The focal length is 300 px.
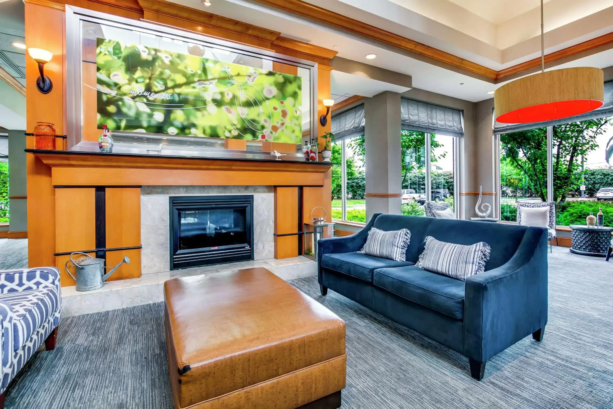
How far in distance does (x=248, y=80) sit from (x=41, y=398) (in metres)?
3.32

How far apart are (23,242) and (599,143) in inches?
448

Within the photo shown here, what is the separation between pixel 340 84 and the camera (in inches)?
193

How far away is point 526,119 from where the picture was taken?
2869mm

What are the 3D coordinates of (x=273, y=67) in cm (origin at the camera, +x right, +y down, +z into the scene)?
(-42, -173, 376)

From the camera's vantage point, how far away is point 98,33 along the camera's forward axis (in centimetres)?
290

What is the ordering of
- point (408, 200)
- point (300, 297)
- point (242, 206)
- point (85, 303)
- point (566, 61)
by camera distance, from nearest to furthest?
point (300, 297), point (85, 303), point (242, 206), point (566, 61), point (408, 200)

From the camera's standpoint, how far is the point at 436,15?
428 cm

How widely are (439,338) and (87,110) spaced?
358cm

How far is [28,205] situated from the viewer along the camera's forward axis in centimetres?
272

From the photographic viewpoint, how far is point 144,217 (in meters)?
3.18

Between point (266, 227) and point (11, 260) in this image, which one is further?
point (11, 260)

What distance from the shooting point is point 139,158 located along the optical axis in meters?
2.96

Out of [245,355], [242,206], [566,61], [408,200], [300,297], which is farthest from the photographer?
[408,200]

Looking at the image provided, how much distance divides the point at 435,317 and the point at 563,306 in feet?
5.83

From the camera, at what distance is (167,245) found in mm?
3289

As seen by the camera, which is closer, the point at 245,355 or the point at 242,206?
the point at 245,355

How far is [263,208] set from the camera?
3.83 metres

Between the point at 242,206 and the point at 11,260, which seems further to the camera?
the point at 11,260

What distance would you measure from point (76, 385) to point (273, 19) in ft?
12.0

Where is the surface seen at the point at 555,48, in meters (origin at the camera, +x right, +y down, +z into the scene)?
(3.73, -2.33, 4.46)

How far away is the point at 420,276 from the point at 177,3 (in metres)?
3.55

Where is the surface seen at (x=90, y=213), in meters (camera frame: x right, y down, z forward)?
(-2.08, 0.09, 2.86)
